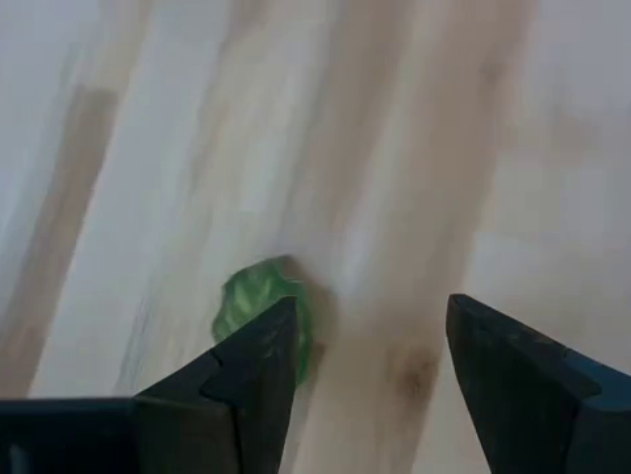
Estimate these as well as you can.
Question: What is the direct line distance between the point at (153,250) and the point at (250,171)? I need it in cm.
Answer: 5.8 cm.

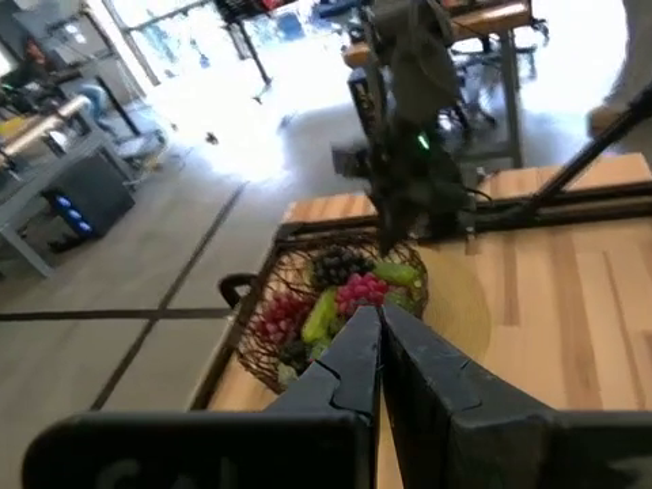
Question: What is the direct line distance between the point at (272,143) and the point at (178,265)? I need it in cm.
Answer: 143.4 cm.

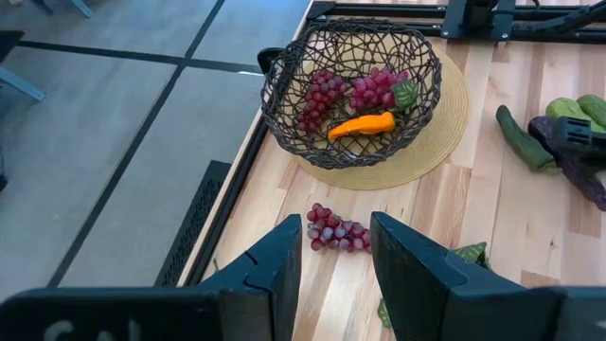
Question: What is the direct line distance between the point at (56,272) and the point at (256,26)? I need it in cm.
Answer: 192.4 cm.

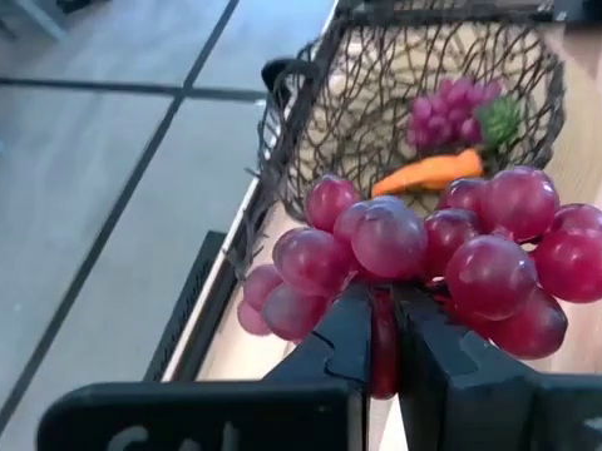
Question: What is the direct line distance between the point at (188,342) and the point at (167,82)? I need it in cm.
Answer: 206.6 cm.

